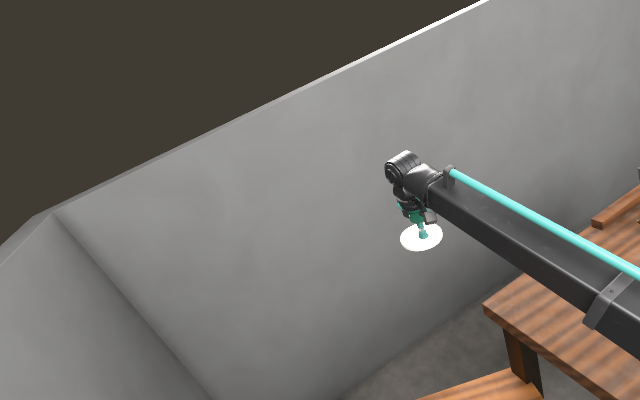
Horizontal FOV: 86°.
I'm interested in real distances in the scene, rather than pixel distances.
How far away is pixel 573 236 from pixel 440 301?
5.088 feet

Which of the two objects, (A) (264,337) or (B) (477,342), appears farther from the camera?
(B) (477,342)

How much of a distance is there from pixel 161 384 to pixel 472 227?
1134mm

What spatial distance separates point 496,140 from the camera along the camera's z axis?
1.73m

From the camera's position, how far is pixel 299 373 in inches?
66.44

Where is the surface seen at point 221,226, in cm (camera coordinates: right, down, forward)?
(-37.7, 10.1, 132.8)

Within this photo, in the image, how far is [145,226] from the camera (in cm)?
122.5

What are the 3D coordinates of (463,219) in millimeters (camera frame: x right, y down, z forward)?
(264, 36, 637)

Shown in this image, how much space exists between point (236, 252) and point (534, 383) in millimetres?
1133

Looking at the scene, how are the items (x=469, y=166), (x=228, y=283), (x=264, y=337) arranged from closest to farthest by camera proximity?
(x=228, y=283)
(x=264, y=337)
(x=469, y=166)

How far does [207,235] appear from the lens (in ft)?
4.32

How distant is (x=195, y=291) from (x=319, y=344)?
0.67 m

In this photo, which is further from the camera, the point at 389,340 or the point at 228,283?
the point at 389,340

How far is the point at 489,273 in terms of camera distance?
6.584 ft

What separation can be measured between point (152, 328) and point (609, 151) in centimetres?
263.4

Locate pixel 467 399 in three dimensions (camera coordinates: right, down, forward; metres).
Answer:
(0.489, 0.662, 1.151)

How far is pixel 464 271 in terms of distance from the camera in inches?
75.63

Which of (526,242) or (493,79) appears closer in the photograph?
(526,242)

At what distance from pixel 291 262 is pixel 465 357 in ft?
3.46

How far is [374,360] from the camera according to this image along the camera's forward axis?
1858 millimetres

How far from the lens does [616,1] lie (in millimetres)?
1760

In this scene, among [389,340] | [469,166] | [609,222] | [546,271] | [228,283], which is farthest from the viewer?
[389,340]

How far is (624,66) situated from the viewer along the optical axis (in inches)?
75.81
